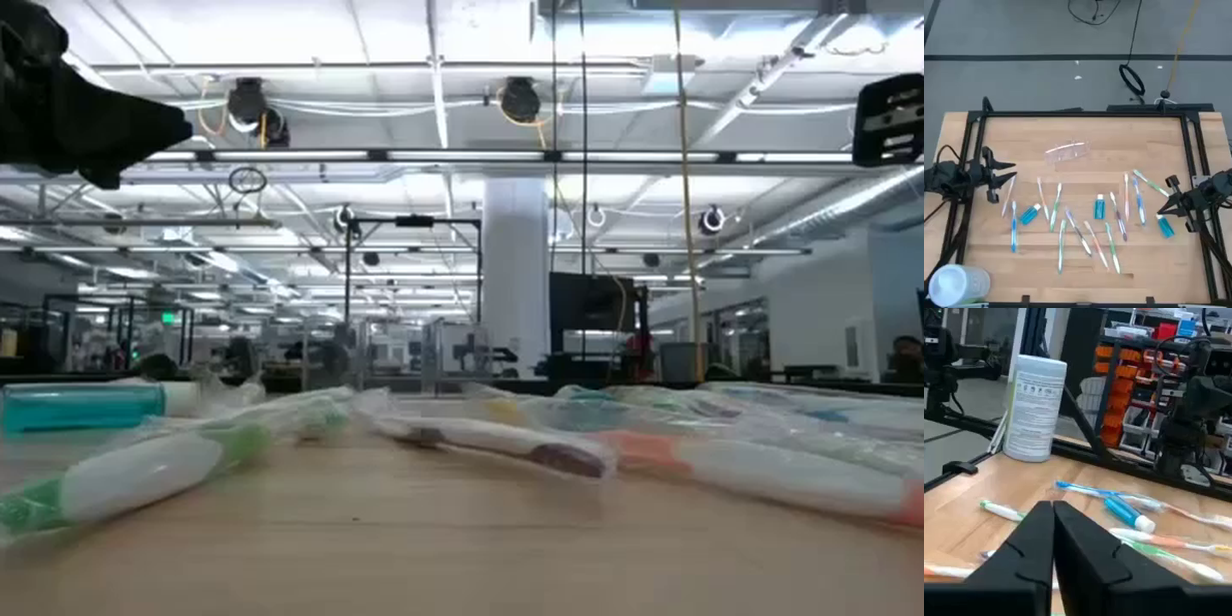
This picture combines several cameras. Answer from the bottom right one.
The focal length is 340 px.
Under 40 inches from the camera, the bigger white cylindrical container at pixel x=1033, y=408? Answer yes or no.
Yes

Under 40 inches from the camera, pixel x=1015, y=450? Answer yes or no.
Yes

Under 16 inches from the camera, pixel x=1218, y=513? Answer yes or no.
No

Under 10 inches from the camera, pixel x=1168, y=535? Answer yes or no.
No

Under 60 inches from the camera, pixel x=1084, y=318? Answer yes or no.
No

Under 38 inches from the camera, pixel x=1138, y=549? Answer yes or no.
Yes

